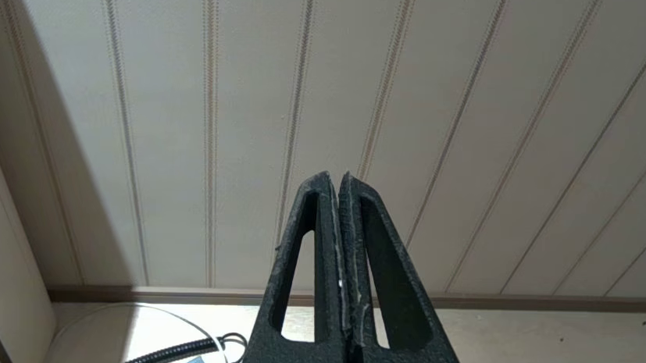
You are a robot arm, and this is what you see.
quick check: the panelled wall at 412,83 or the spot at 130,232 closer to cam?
Pretty sure it's the panelled wall at 412,83.
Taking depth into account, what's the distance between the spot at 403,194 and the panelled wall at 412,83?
Roughly 19.2 cm.
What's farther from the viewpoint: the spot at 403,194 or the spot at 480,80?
I think the spot at 403,194.
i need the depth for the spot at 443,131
The spot at 443,131 sits about 69.3 cm away.
